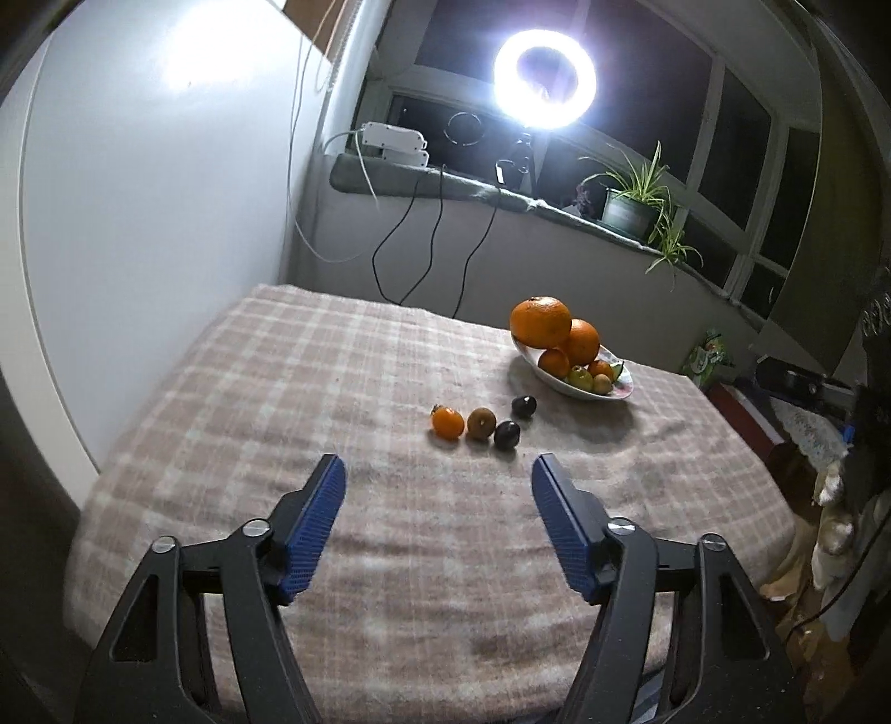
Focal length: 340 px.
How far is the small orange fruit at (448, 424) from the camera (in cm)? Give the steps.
Actual span ≈ 3.1 cm
Edge pixels: (430, 417), (464, 430)
Span in pixels = √((464 − 430)² + (430 − 417)²) = 36 px
Depth = focal length × actual span ÷ span in pixels = 340 × 3.1 ÷ 36 = 29.3 cm
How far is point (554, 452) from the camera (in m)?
0.31
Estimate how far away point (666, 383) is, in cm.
52.8
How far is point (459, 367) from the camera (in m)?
0.39
